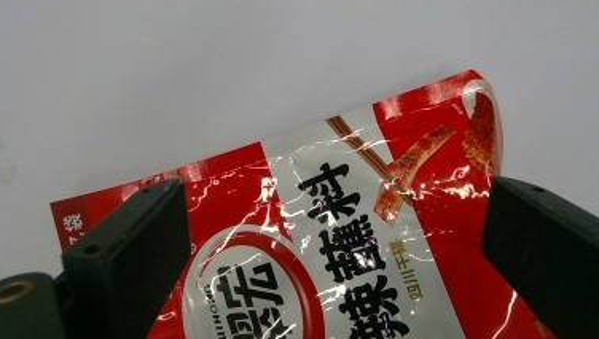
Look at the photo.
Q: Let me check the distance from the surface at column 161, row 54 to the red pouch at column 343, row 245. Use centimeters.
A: Best guess: 15.1 centimeters.
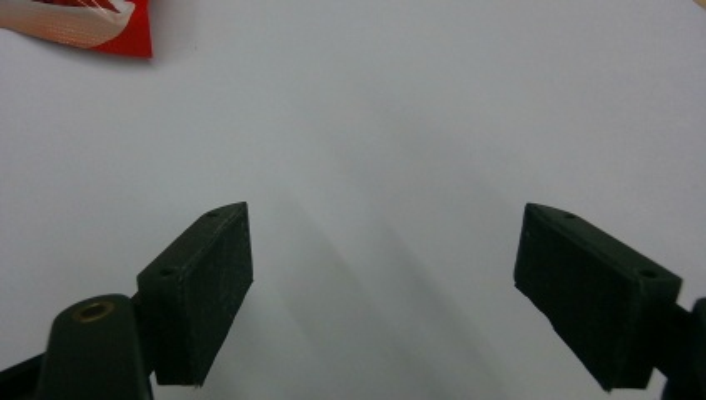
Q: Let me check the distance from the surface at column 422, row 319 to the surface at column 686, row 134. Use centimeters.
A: Best guess: 19.7 centimeters.
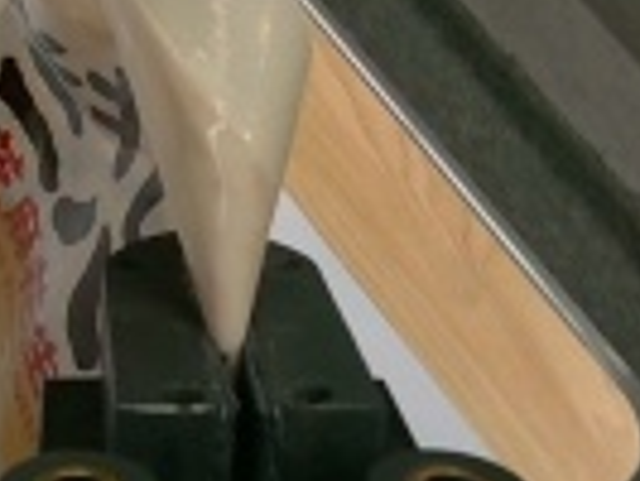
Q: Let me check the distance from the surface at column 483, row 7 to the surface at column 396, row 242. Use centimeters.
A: Best guess: 113.2 centimeters.
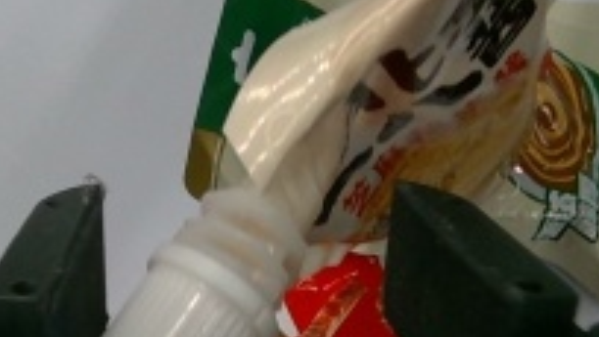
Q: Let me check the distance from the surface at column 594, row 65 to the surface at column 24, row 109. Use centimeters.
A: Best guess: 24.2 centimeters.
